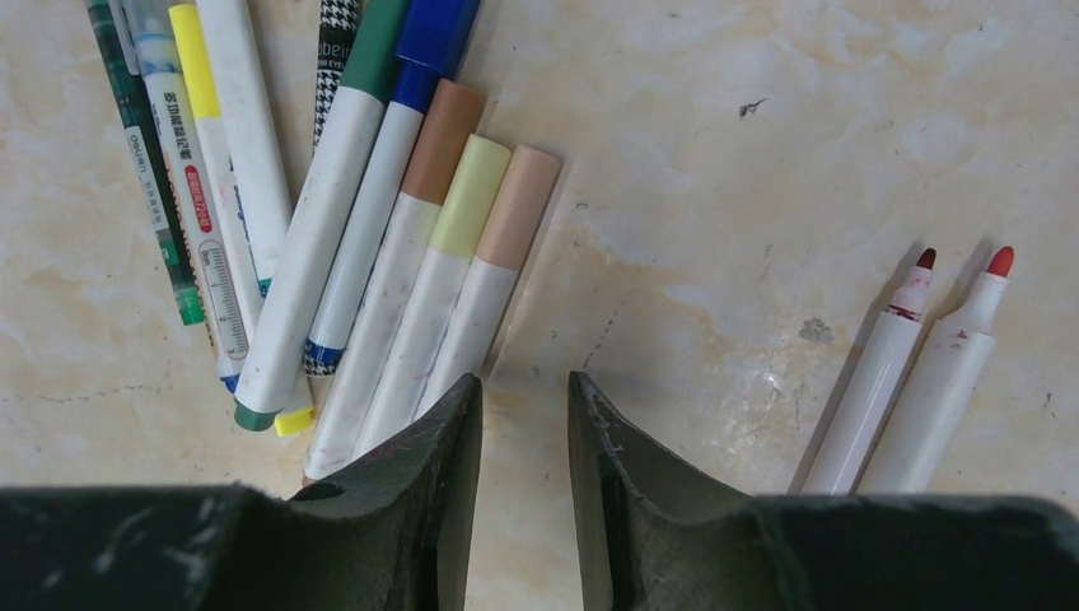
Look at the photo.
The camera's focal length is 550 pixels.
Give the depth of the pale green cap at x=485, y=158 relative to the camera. 5.7 inches
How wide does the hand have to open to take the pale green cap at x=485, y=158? 0.5 inches
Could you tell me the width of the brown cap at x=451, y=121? 0.5 inches
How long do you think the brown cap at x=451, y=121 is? 1.2 inches
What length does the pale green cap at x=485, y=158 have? 1.3 inches
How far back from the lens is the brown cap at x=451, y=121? 5.6 inches
